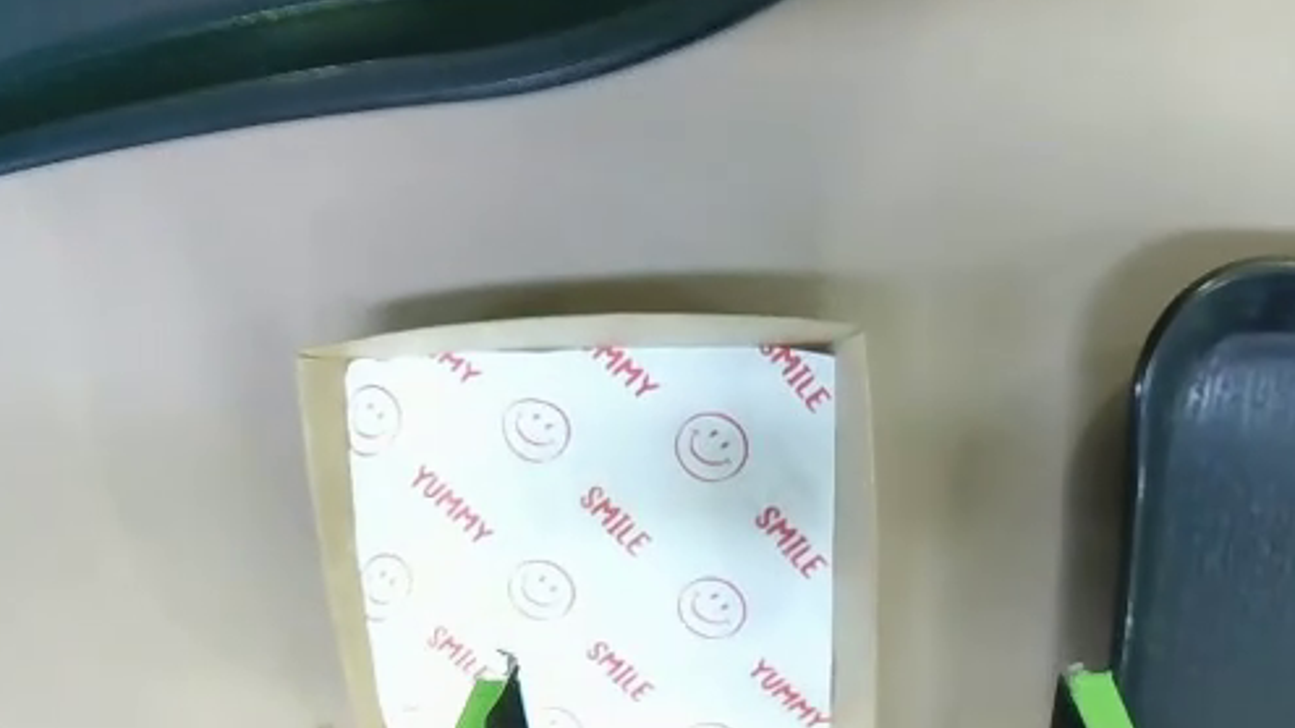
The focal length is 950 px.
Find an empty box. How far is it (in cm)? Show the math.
Position in the image: (587, 548)
Opposite edges: (332, 613), (873, 593)
Size in pixels = sqrt((873 - 332)**2 + (613 - 593)**2) = 541 px
Physical size ~ 13.9 cm
Distance from the camera = focal length * physical size / size in pixels = 950 * 13.9 / 541 = 24.4 cm
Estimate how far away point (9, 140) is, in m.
0.217
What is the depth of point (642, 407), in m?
0.227
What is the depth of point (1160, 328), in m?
0.188
